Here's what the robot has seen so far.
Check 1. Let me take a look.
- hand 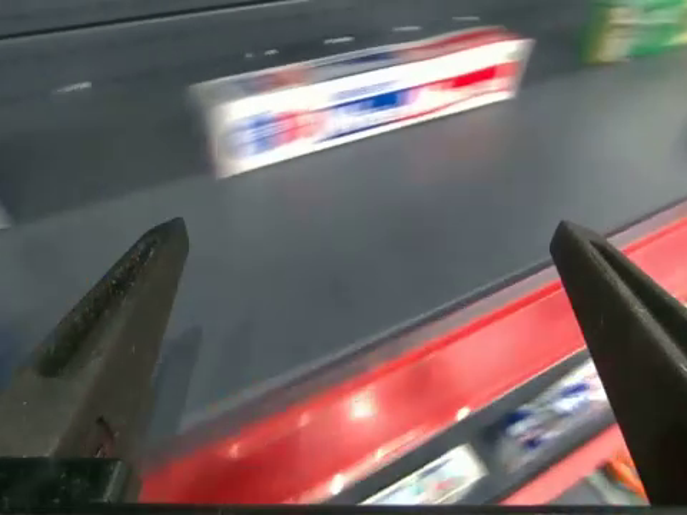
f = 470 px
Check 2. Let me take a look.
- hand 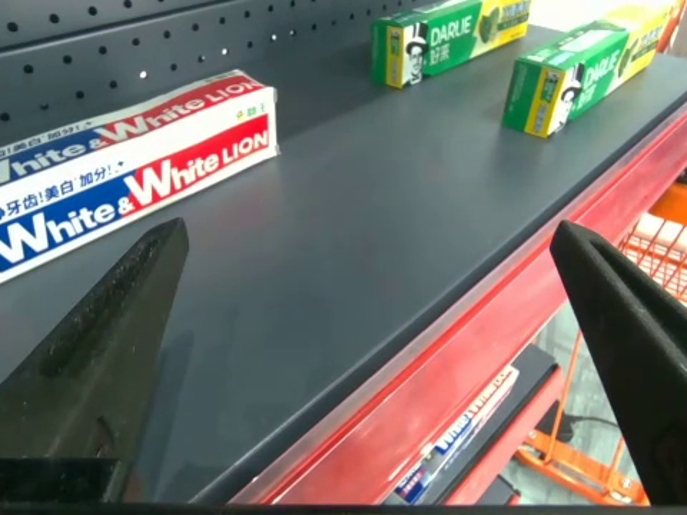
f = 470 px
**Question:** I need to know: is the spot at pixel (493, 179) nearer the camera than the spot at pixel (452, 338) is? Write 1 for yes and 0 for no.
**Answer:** 0

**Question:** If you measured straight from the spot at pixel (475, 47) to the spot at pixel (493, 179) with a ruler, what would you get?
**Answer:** approx. 0.208 m

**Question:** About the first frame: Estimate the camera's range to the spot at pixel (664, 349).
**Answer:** approx. 0.084 m

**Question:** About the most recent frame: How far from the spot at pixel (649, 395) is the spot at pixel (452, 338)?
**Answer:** approx. 0.104 m

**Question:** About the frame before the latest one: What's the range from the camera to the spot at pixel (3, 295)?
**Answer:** approx. 0.177 m

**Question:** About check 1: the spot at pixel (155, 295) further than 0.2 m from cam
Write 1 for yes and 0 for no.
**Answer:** 0

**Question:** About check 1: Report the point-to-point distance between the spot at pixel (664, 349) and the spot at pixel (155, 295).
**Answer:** approx. 0.102 m

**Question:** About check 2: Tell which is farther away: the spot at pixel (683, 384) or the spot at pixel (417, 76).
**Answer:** the spot at pixel (417, 76)

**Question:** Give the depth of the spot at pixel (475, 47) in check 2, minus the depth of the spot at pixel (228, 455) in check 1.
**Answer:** 0.249 m

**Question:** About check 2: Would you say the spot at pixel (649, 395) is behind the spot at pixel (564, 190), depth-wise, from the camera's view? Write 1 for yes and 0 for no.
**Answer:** 0

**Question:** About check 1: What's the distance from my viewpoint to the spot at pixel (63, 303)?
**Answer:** approx. 0.176 m

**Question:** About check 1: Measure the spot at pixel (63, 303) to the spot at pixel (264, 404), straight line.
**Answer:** approx. 0.088 m

